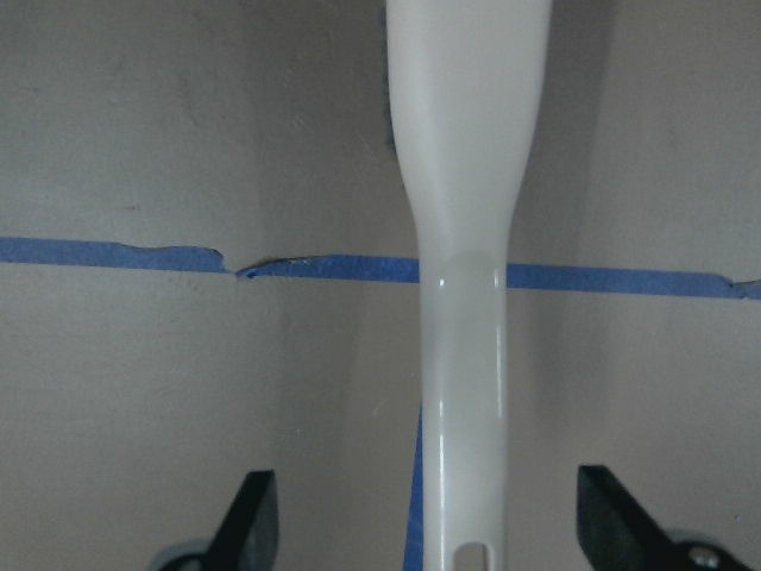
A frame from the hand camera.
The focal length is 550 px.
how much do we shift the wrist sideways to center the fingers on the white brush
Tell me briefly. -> About 0.9cm right.
